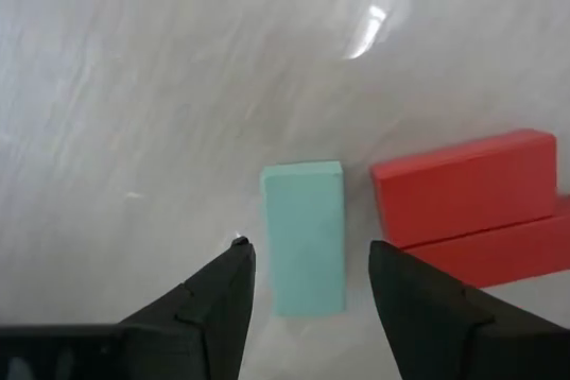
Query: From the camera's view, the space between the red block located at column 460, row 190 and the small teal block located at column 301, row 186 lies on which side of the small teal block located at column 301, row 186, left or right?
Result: right
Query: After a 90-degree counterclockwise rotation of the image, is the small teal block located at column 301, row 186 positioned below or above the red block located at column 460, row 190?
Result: below
